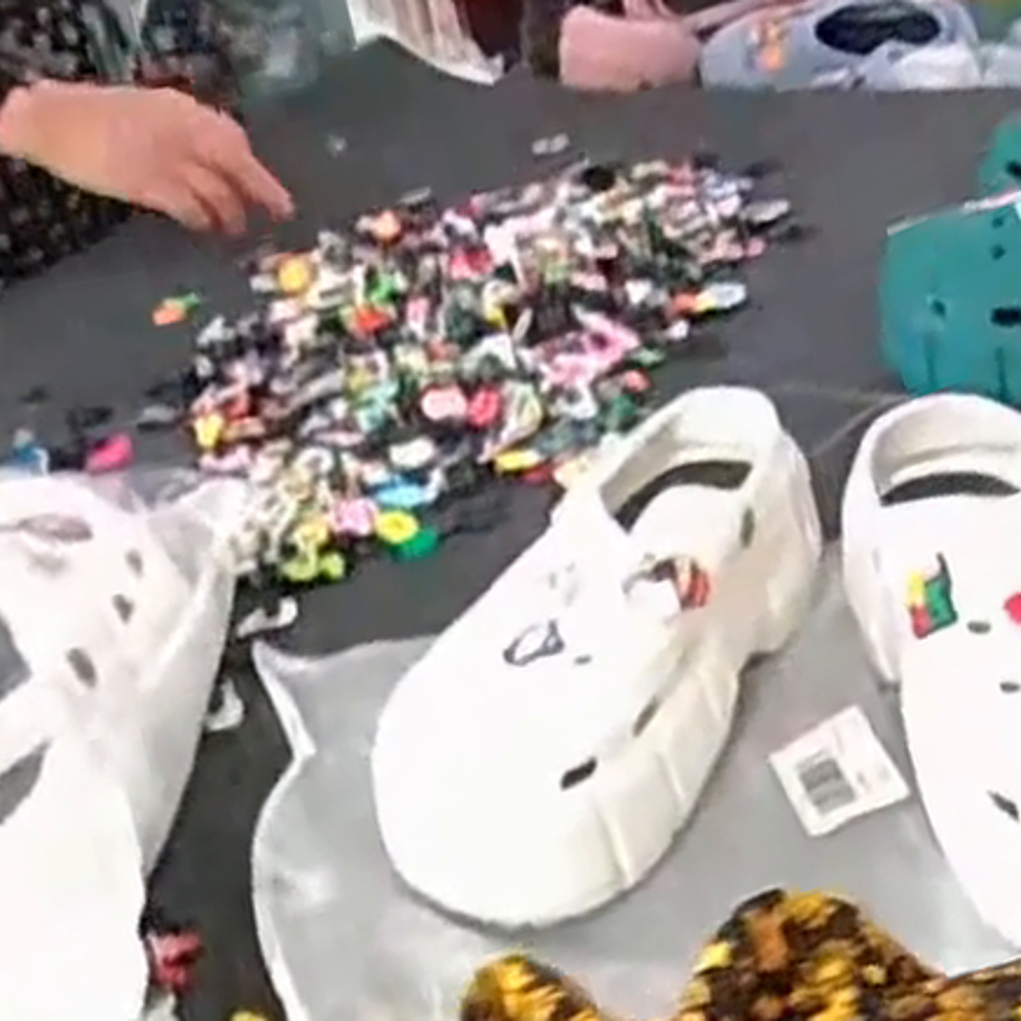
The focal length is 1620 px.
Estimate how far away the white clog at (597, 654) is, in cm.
63.7
